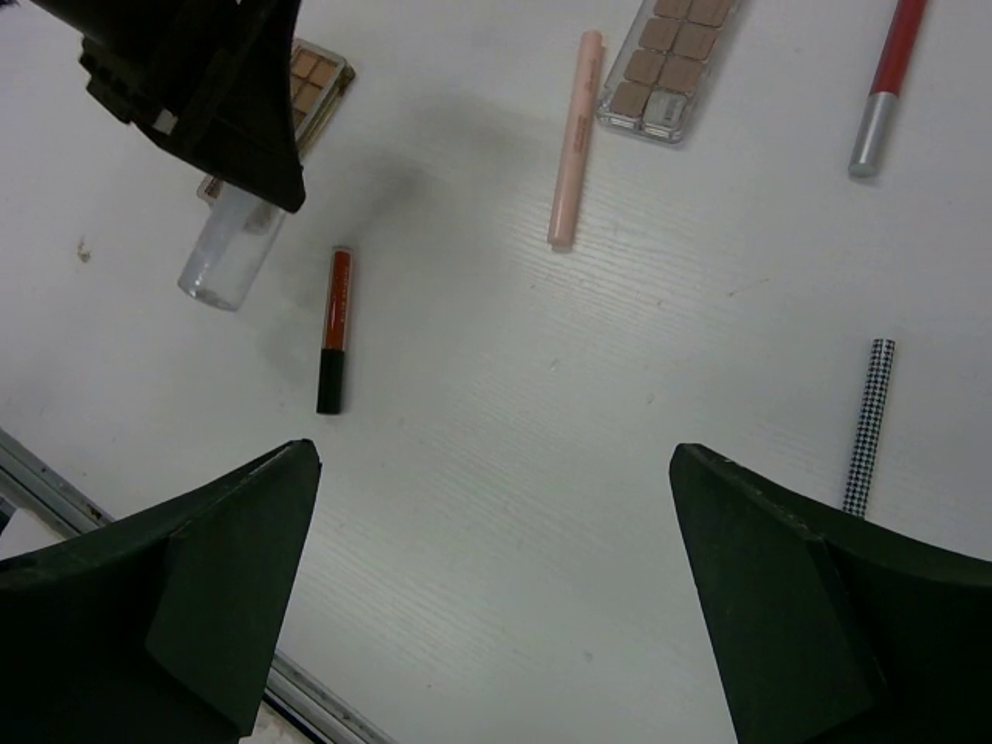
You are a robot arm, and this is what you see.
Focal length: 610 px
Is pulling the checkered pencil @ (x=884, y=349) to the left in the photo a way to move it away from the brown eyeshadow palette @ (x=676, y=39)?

no

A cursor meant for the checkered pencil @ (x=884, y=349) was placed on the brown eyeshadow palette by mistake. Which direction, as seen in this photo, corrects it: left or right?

right

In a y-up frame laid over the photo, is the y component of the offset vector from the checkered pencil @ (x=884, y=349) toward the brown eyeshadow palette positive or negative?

positive

